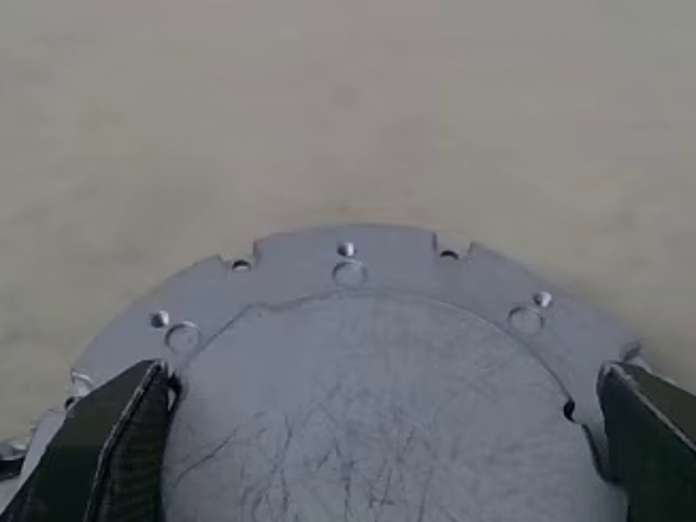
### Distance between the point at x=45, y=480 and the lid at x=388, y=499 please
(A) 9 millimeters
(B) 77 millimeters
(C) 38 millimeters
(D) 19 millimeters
C

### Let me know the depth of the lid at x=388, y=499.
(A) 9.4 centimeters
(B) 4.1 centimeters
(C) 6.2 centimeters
A

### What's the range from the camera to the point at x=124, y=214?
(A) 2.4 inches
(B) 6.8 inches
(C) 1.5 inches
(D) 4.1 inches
B

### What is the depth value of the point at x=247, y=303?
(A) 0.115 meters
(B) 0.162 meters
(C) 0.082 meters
A

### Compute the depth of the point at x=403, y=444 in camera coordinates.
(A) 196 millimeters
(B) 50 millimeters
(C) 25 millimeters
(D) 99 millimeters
D

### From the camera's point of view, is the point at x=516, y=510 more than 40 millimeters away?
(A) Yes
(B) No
A

